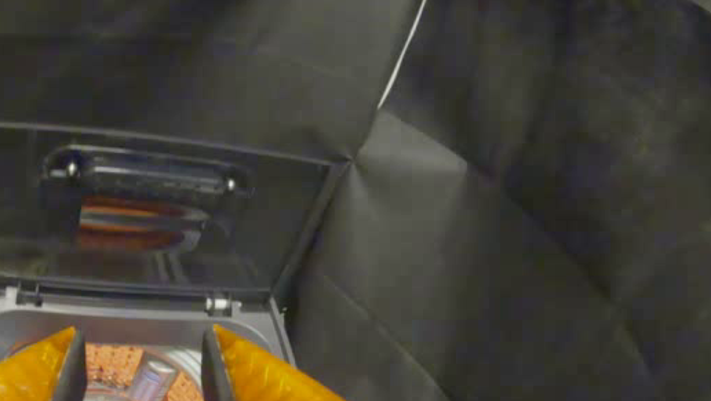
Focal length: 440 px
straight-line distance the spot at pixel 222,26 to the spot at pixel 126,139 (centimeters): 46.7
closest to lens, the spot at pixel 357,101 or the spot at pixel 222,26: spot at pixel 222,26
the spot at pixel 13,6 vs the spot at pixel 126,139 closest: spot at pixel 126,139
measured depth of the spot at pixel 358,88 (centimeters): 81.5
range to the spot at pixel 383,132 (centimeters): 85.8
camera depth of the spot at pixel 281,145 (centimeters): 84.8
